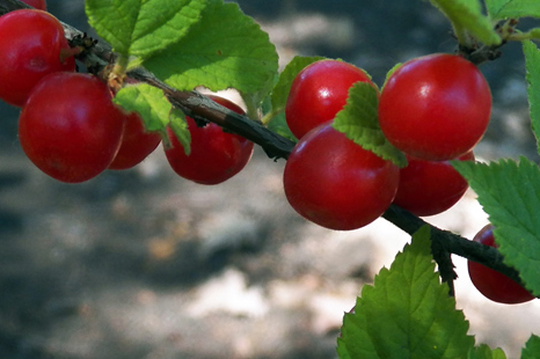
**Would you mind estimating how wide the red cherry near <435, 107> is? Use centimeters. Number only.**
1.5

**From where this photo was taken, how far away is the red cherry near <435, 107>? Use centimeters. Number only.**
20.3

